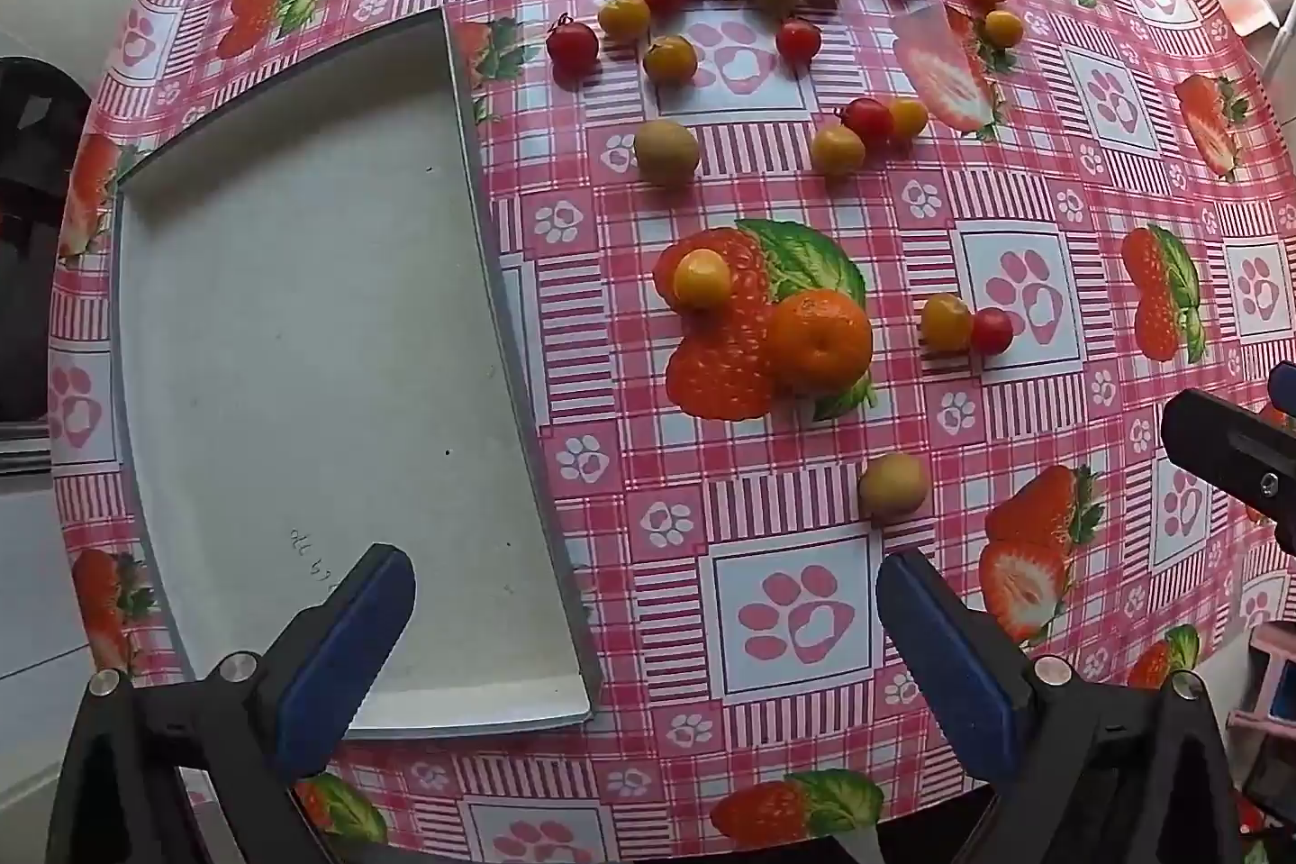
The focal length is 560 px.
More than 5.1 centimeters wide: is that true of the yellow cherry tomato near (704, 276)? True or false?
False

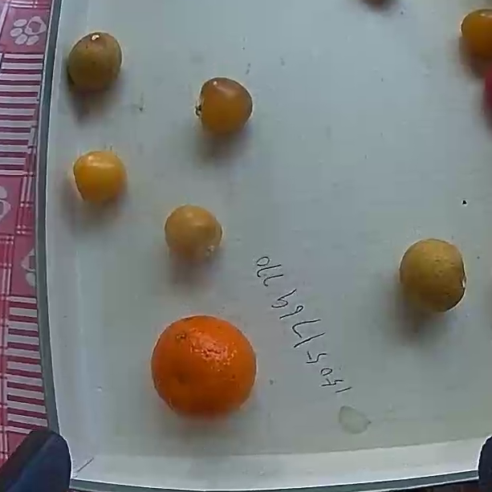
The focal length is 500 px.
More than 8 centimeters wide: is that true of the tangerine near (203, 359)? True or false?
False

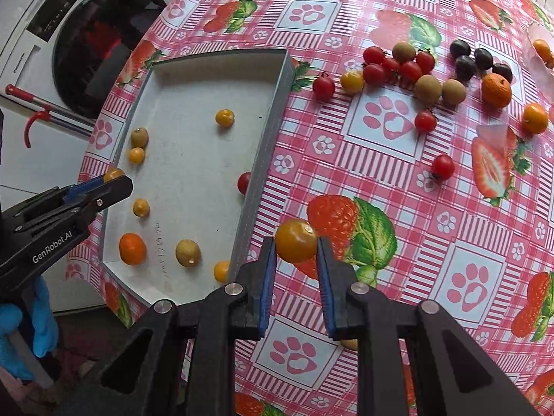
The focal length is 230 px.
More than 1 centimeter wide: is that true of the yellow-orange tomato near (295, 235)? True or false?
True

